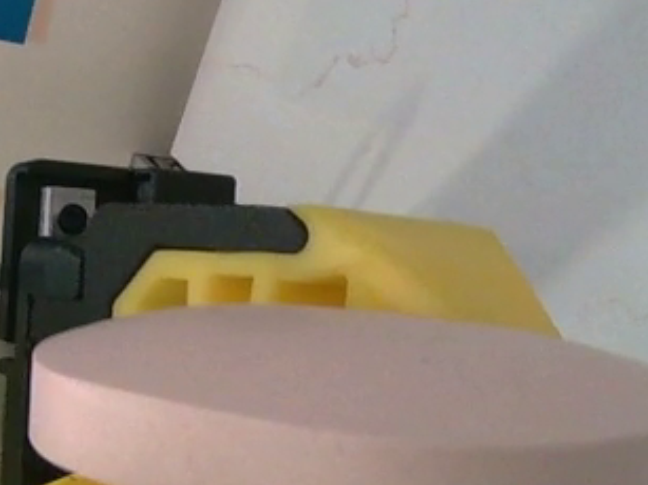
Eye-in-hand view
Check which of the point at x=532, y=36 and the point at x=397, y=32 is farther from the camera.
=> the point at x=397, y=32
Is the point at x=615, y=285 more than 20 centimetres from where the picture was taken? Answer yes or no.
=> yes
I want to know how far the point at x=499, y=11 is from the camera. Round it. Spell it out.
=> forty-four centimetres
